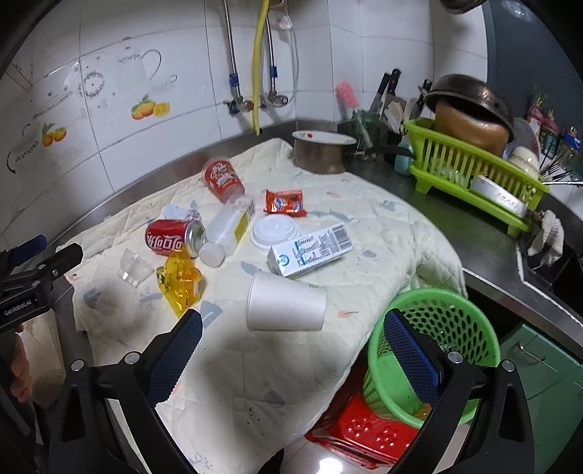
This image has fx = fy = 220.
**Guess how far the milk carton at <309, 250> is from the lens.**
283 mm

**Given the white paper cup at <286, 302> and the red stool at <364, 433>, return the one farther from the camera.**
the red stool

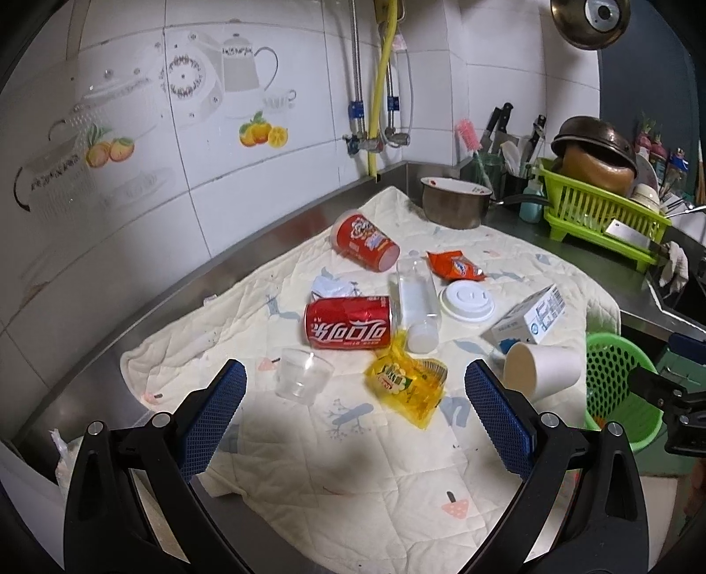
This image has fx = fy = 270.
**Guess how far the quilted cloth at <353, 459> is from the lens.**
233 mm

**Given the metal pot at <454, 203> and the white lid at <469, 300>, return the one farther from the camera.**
the metal pot

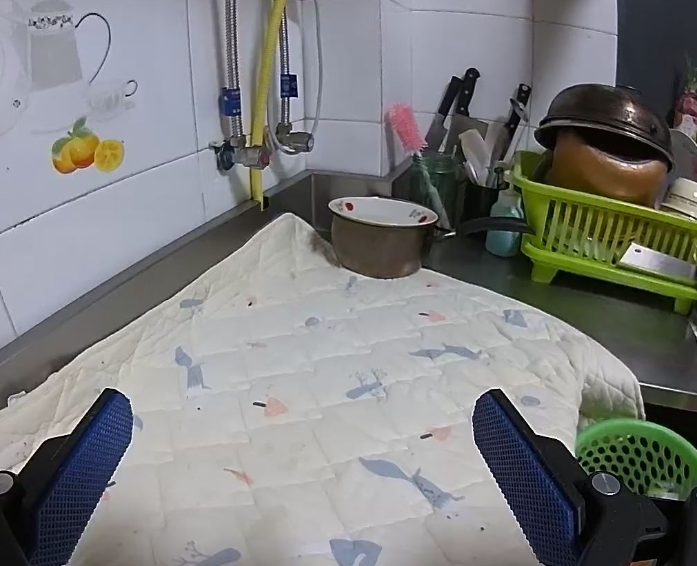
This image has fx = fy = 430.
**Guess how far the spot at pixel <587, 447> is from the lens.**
485 mm

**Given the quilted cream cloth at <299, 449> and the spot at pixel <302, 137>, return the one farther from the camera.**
the spot at pixel <302, 137>

